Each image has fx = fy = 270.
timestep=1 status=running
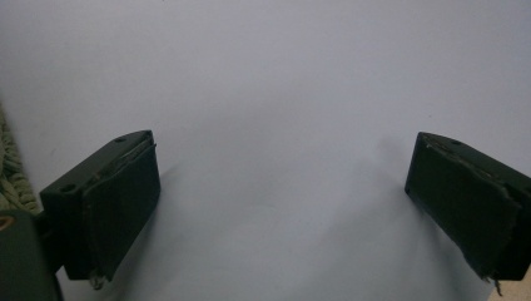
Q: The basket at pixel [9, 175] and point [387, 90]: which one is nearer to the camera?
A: the basket at pixel [9, 175]
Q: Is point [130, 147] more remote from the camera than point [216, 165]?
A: no
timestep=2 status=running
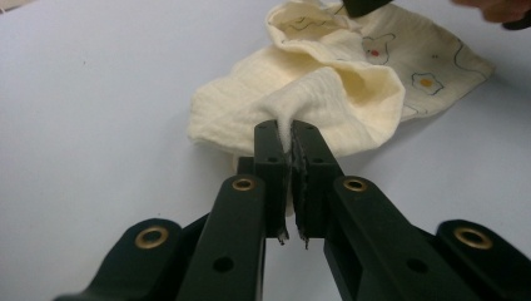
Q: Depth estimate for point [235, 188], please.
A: about 7.5cm
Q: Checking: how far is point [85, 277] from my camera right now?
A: about 15.3cm
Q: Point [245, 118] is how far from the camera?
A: about 13.2cm
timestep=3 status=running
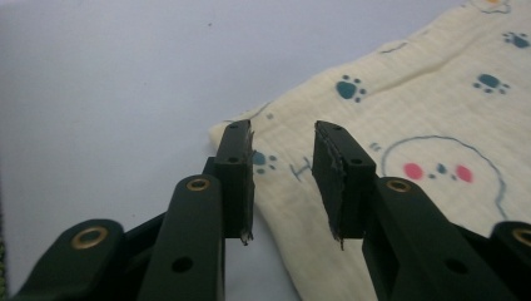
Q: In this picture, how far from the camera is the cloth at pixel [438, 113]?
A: about 14.3cm
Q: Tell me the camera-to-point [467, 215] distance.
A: about 11.8cm
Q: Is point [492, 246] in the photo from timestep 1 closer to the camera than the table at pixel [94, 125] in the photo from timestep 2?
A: yes
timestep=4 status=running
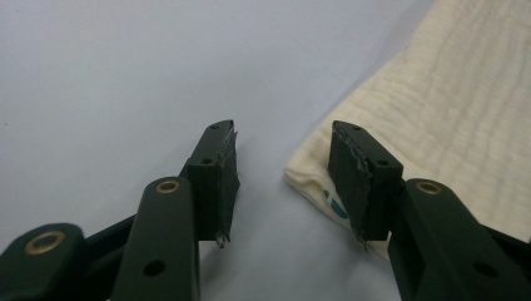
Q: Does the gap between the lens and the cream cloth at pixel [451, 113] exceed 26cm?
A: no
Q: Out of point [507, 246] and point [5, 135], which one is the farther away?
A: point [5, 135]
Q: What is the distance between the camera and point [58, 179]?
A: about 10.5cm
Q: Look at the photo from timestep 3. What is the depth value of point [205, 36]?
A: about 17.5cm
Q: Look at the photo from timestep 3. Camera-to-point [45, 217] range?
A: about 12.0cm
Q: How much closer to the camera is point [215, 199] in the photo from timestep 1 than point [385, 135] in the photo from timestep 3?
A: 4.0cm
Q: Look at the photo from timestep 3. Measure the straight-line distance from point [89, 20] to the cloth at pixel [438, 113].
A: about 22.9cm
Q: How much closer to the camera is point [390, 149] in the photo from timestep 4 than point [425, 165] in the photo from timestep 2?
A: 9.4cm
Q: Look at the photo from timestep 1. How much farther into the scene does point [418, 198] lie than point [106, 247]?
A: about 2.8cm
